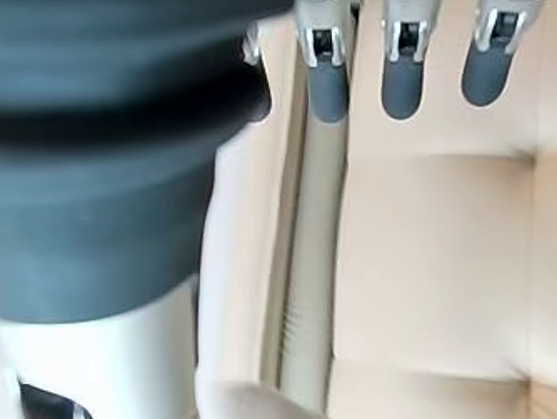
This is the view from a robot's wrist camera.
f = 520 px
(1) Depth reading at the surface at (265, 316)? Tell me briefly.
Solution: 22.6 inches from the camera.
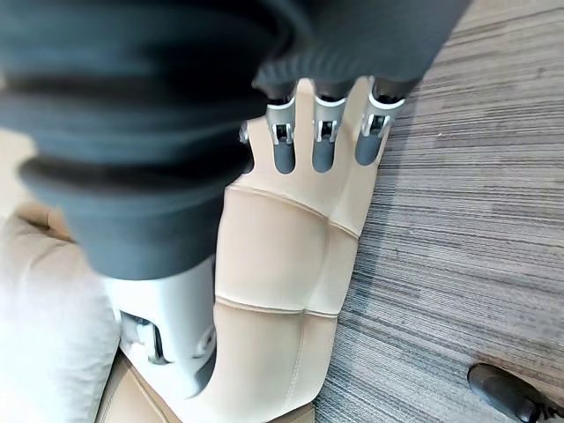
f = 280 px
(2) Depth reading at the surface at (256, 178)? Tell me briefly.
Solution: 18.1 inches from the camera.
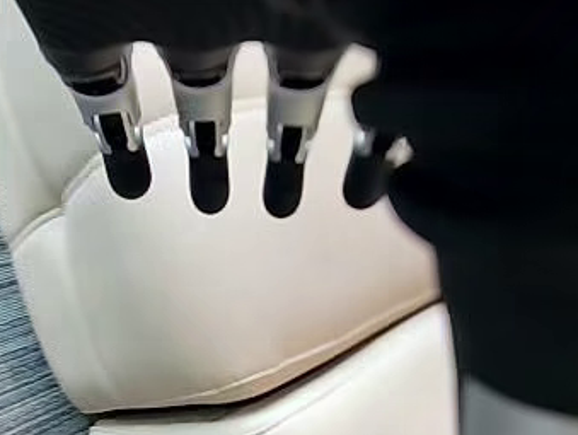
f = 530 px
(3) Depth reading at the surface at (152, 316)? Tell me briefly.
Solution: 14.2 inches from the camera.
